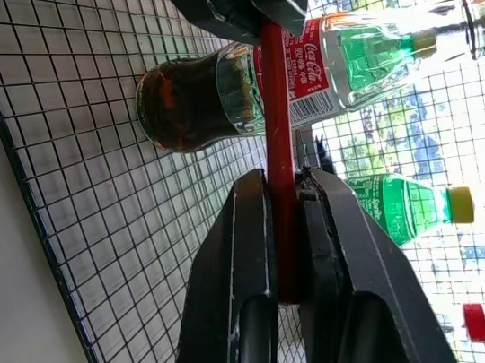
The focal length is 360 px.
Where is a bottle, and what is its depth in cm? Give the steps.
Location: (406, 206)
Edge pixels: (407, 178), (415, 237)
Size in the image = sqrt((415 - 407)^2 + (237 - 178)^2) = 60 px
True size: about 4.7 cm
Distance from the camera = focal length * true size / size in the image = 360 * 4.7 / 60 = 28.2 cm
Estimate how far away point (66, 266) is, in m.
0.143
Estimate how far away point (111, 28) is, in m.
0.191
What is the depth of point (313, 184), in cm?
8.8
